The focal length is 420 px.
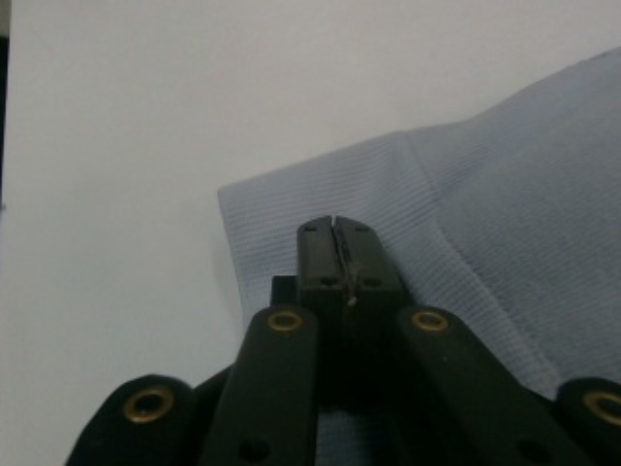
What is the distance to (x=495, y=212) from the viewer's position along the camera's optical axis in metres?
0.09

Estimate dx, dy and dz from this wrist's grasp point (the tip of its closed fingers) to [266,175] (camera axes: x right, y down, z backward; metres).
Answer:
(-0.016, -0.023, -0.011)

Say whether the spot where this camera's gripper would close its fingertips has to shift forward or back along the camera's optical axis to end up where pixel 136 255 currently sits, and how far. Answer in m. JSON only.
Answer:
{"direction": "forward", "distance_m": 0.023}

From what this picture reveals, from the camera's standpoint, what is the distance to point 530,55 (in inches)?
5.91

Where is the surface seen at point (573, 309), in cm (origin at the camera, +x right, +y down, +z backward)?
(5.1, 1.5, -8.4)

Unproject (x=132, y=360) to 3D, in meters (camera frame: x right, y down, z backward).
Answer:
(-0.052, 0.037, -0.121)

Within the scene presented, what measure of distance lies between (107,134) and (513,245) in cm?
14.4

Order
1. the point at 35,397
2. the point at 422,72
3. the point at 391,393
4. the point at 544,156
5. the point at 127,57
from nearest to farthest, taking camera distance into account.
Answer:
the point at 391,393 < the point at 544,156 < the point at 35,397 < the point at 422,72 < the point at 127,57

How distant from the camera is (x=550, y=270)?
0.09 metres

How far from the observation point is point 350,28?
6.56 inches

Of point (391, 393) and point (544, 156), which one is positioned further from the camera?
point (544, 156)

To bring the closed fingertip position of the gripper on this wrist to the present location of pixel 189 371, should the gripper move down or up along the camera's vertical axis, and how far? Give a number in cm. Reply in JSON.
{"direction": "down", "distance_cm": 3.3}

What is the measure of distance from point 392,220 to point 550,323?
40mm

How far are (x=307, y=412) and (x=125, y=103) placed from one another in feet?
0.50

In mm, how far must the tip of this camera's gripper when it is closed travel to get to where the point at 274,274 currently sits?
15

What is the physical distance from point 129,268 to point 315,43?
0.361 ft

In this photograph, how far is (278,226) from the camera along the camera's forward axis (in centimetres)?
11.1

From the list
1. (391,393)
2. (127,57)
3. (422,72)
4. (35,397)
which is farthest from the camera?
(127,57)

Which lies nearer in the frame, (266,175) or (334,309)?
(334,309)

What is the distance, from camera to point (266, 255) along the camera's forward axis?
4.25 inches

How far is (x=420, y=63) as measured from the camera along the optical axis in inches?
6.10

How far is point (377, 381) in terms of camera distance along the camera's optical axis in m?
0.08

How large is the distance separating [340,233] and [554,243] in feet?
0.14

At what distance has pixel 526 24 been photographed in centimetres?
15.6

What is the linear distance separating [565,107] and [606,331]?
0.183 feet

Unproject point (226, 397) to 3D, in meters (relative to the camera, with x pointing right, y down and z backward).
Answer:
(-0.011, 0.021, -0.053)

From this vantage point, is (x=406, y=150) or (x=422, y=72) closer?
(x=406, y=150)
